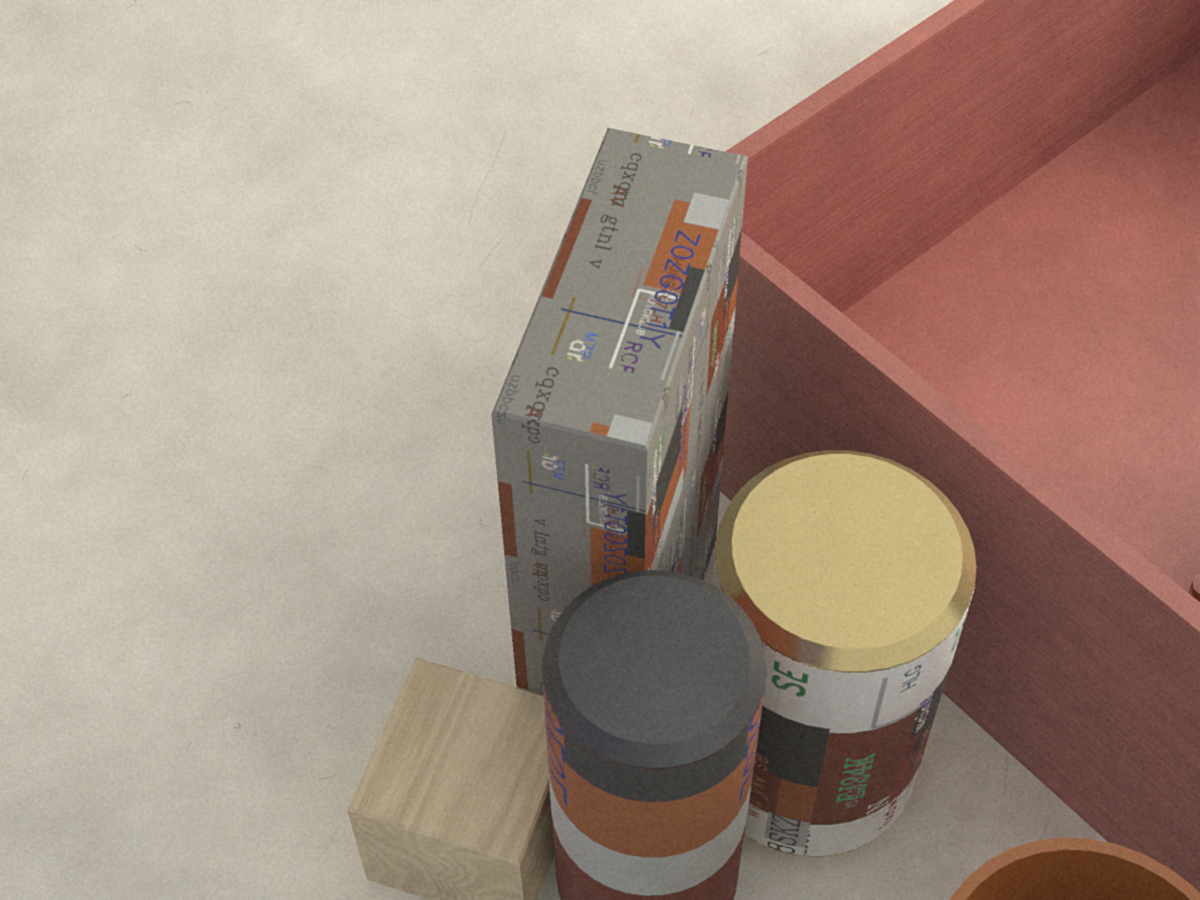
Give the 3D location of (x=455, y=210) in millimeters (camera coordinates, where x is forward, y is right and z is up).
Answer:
(697, -55, 90)

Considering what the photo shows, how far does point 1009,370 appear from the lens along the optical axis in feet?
2.125

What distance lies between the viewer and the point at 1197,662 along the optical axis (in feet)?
1.513

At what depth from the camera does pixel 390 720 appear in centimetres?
51.8

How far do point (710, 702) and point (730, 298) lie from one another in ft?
0.399

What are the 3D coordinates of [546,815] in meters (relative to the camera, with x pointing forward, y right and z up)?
(0.514, -0.015, -0.102)

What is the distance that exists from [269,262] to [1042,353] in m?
0.282

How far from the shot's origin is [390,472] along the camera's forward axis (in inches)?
24.73

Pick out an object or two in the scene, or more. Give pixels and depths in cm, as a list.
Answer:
- cube (458, 791): 50.6 cm

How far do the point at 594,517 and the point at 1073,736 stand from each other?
0.579 feet

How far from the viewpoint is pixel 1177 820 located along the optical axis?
20.13 inches

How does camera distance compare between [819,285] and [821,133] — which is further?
[819,285]

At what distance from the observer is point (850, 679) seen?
0.453 metres

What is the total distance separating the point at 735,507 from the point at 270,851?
0.185 m

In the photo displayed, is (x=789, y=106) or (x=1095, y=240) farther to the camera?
(x=789, y=106)

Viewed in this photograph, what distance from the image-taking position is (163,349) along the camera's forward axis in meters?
0.660

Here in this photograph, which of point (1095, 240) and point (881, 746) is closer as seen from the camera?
point (881, 746)

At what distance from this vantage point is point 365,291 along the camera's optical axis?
67.4 cm
